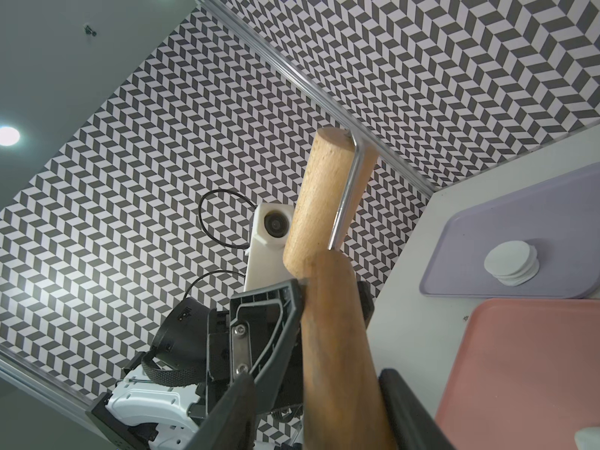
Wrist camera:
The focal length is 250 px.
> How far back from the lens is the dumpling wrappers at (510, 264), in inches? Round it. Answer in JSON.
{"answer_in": 15}
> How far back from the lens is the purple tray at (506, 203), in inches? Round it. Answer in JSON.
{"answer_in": 21}
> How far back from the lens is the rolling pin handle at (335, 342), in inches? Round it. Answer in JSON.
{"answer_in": 4}
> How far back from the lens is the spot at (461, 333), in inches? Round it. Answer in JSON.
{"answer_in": 17}
